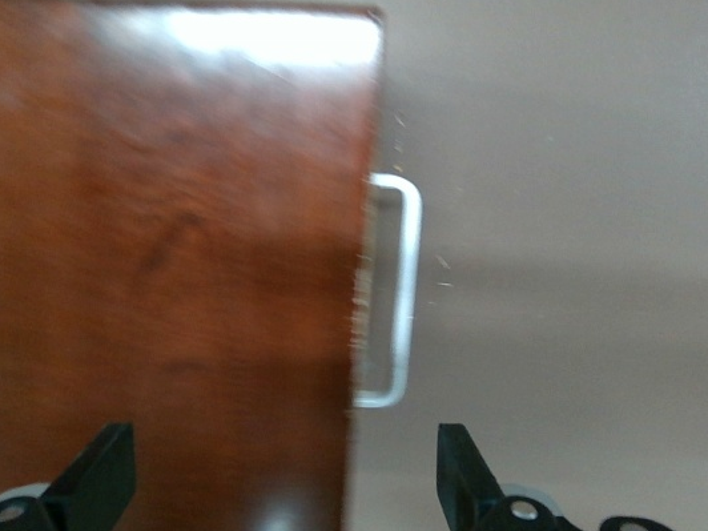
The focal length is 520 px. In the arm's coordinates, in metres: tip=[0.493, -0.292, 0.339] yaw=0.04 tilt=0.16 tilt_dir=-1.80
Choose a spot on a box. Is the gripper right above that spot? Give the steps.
Box: pixel (143, 264)
Spot straight below the gripper: (309, 294)
Offset right in the picture: about -0.095 m
Offset up in the picture: about 0.019 m
Picture right, in the arm's axes = (cos(yaw), sin(yaw)) = (cos(0.04), sin(0.04)) = (0.999, 0.040)
Picture up, in the arm's axes = (-sin(yaw), cos(yaw)) = (-0.040, 0.999)
Move = offset right * picture right + offset up * picture up = -0.095 * (0.999, 0.040) + 0.019 * (-0.040, 0.999) = (-0.096, 0.015) m
Target = tip + move = (0.493, -0.292) + (-0.096, 0.015) = (0.397, -0.277) m
Distance to move = sqrt((-0.096)^2 + 0.015^2) = 0.097 m
Lined up (within 0.02 m)? 0.097 >= 0.02, so no
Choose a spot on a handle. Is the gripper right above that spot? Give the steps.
Handle: pixel (401, 292)
Spot straight below the gripper: (309, 294)
Offset right in the picture: about 0.078 m
Offset up in the picture: about -0.071 m
Picture right, in the arm's axes = (cos(yaw), sin(yaw)) = (cos(0.04), sin(0.04)) = (0.999, 0.040)
Picture up, in the arm's axes = (-sin(yaw), cos(yaw)) = (-0.040, 0.999)
Move = offset right * picture right + offset up * picture up = 0.078 * (0.999, 0.040) + (-0.071) * (-0.040, 0.999) = (0.081, -0.068) m
Target = tip + move = (0.493, -0.292) + (0.081, -0.068) = (0.574, -0.360) m
Distance to move = sqrt(0.081^2 + (-0.068)^2) = 0.106 m
Lined up (within 0.02 m)? 0.106 >= 0.02, so no
